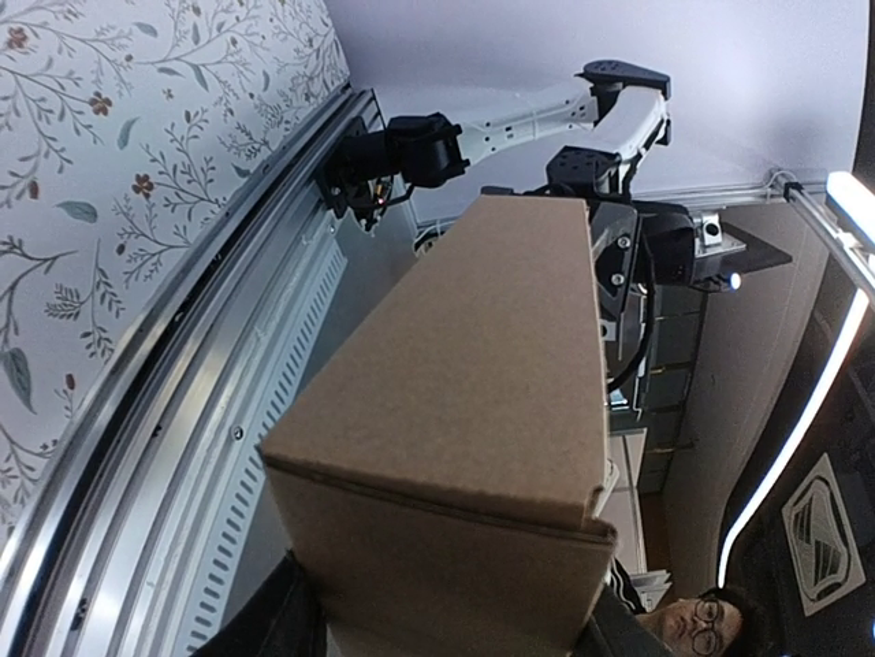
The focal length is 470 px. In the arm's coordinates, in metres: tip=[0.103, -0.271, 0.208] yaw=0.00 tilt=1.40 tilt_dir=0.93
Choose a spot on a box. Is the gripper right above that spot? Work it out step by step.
Box: pixel (435, 466)
Spot straight below the gripper: (5, 489)
Gap right in the image ≈ -0.045 m, ignoring height (the point only appears right of the landing spot because of the viewpoint)
Gap up in the image ≈ 0.014 m
Image right, in the arm's axes = (cos(yaw), sin(yaw)) = (cos(0.00), sin(0.00)) = (1.000, 0.000)
Image up, in the arm's axes = (-sin(yaw), cos(yaw)) = (0.000, 1.000)
Move = gap right · image right + gap up · image up = -0.045 · (1.000, 0.000) + 0.014 · (0.000, 1.000) = (-0.045, 0.014) m
Target = tip + move = (0.103, -0.271) + (-0.045, 0.014) = (0.058, -0.257) m
Distance to move = √((-0.045)² + 0.014²) = 0.047 m
Lined up (within 0.02 m)? 0.047 ≥ 0.02, so no
